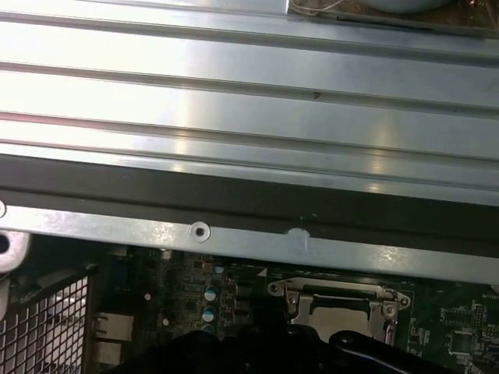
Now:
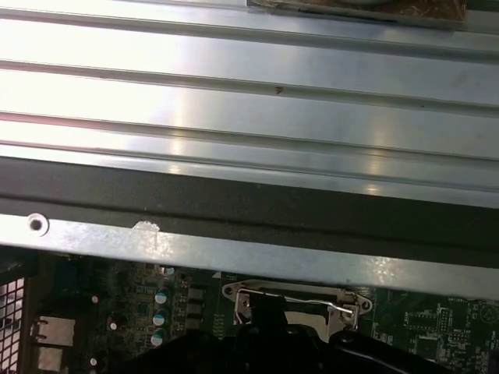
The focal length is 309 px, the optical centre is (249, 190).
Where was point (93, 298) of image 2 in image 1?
[146, 295]
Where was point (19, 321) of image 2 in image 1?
[83, 317]
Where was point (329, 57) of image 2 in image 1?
[366, 64]
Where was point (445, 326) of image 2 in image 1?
[479, 321]
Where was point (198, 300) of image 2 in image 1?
[245, 297]
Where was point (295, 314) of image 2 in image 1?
[340, 310]
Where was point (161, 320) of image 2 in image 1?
[211, 316]
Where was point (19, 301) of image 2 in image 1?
[84, 299]
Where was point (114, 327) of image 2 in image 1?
[166, 323]
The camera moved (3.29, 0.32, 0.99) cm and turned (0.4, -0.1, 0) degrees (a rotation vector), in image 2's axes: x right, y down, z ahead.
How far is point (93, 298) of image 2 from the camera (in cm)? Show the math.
In image 1: (146, 295)
Lens distortion: small
Without the rotation = (146, 295) rotated by (-0.4, 0.1, 0) degrees = (146, 297)
Parallax in x = 146 - 93 = 53 px
Pixels from centre = 146 - 249 = -103 px
Depth = (focal length · move right - pixels from centre · move ahead) / parallax = (309 · 3.29 - (-103) · 0.99) / 53 = (1016.61 - (-101.97)) / 53 = 1118.58 / 53 = 21.1 cm
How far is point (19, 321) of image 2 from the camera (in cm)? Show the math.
In image 1: (83, 317)
Lens distortion: small
Without the rotation = (83, 317) rotated by (-0.4, 0.1, 0) degrees = (83, 319)
Parallax in x = 83 - 19 = 64 px
Pixels from centre = 83 - 249 = -166 px
Depth = (focal length · move right - pixels from centre · move ahead) / parallax = (309 · 3.29 - (-166) · 0.99) / 64 = (1016.61 - (-164.34)) / 64 = 1180.95 / 64 = 18.5 cm
